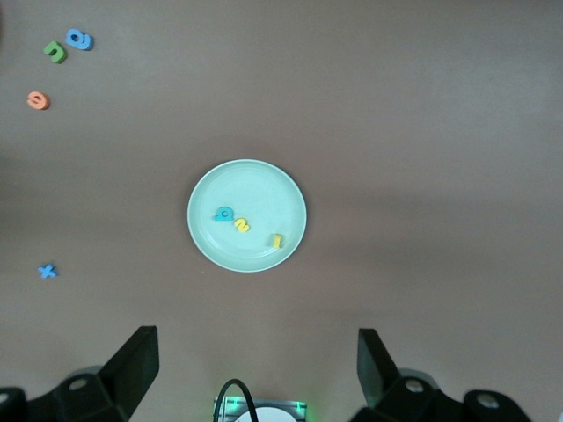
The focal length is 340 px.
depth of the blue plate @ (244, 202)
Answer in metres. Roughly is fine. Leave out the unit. 0.58
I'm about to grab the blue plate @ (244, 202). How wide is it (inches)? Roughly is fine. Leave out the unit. 8
